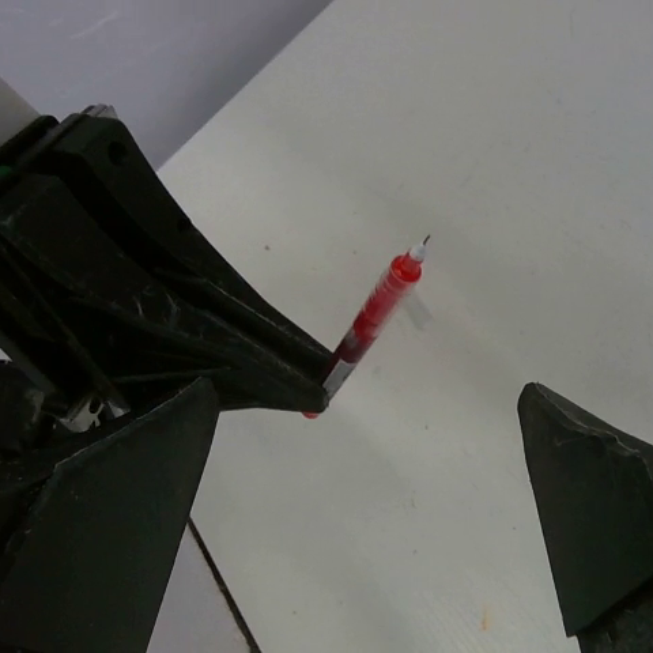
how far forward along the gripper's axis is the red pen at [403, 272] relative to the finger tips About 1.1 in, forward only.
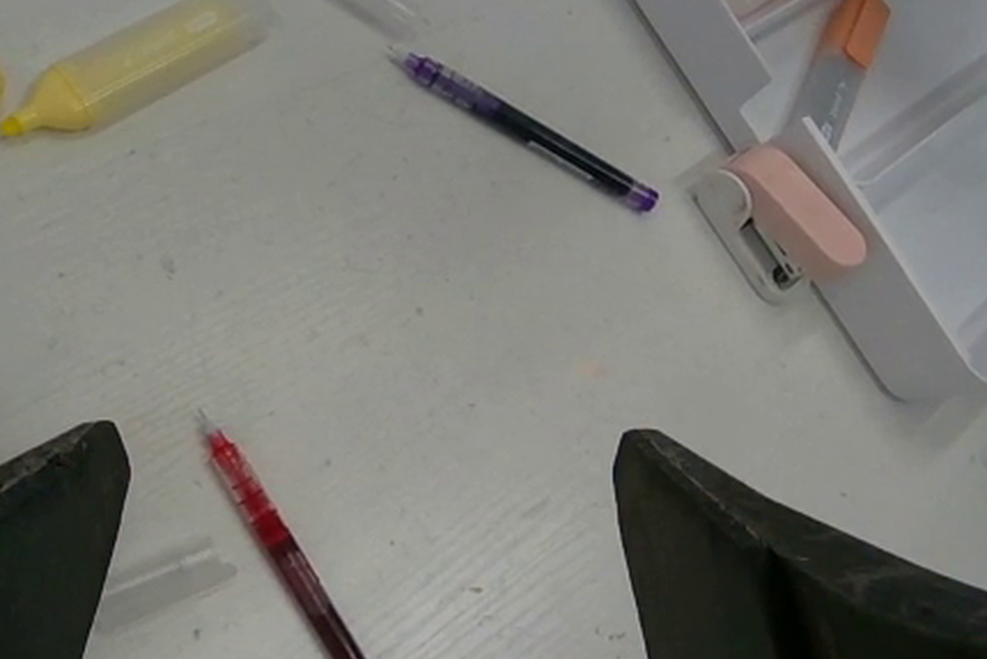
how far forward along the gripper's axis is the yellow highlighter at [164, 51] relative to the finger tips About 7.6 in, forward only.
